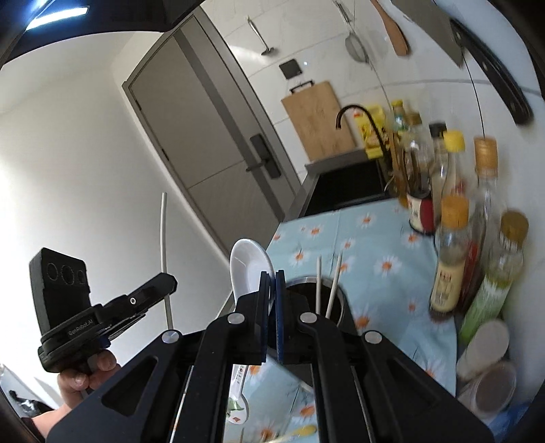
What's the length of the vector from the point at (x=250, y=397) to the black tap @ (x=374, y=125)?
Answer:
Around 95.1 centimeters
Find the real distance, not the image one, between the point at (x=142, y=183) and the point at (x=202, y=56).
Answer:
Around 98.1 centimeters
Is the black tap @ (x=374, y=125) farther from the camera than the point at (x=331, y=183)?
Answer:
No
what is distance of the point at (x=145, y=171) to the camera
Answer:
Around 135.4 centimeters
